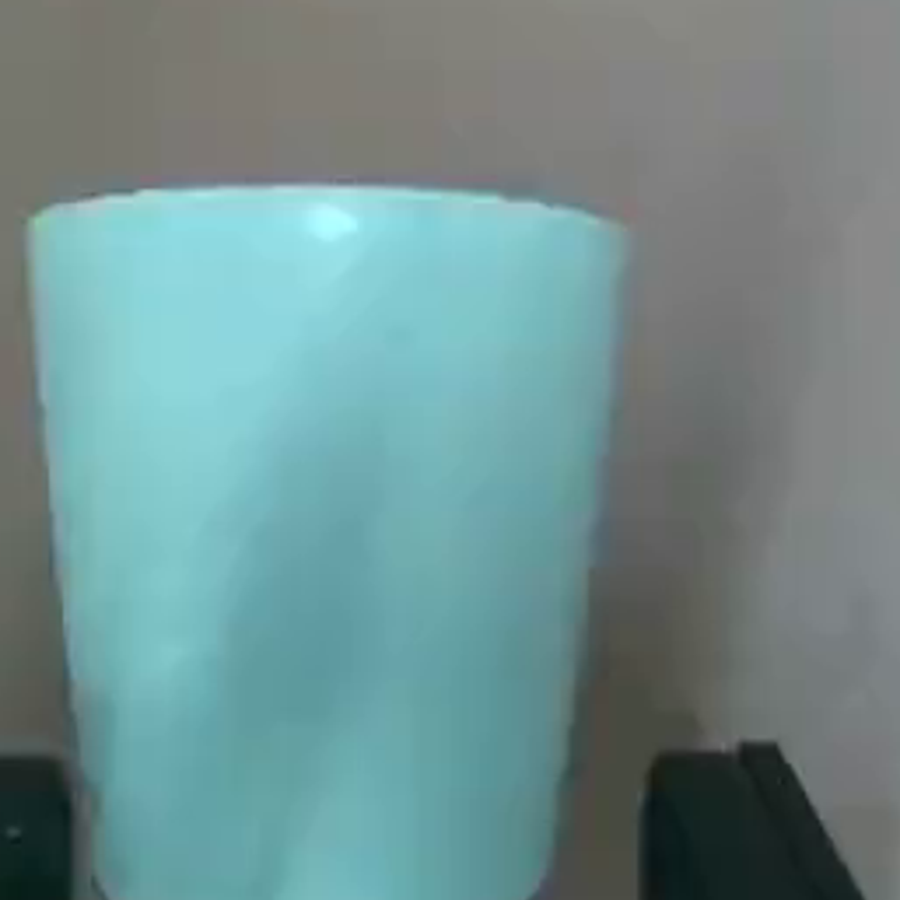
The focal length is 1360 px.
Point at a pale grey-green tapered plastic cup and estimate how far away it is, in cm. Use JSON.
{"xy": [327, 397], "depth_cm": 14.0}
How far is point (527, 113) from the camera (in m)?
0.217
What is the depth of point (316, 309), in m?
0.139
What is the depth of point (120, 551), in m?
0.146
